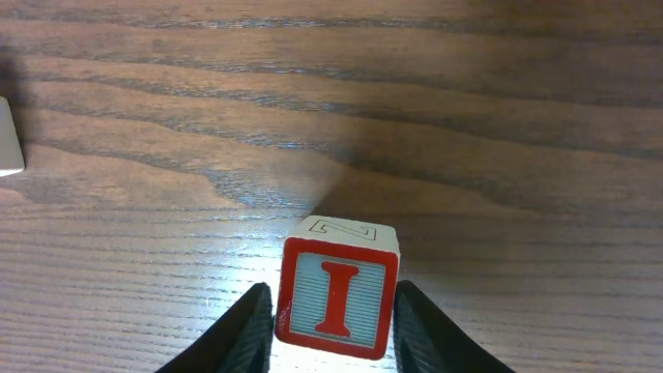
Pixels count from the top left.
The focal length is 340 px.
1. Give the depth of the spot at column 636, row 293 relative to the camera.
It's 4.1 inches away.
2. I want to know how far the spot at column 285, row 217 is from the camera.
It's roughly 4.6 inches from the lens.
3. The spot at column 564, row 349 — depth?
Estimated at 4.2 inches.
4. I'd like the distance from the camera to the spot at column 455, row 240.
4.3 inches or so.
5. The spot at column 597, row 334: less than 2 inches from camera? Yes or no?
No.
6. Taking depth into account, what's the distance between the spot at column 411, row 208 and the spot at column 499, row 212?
Straight line: 1.1 inches.
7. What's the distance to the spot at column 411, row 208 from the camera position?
Roughly 4.4 inches.
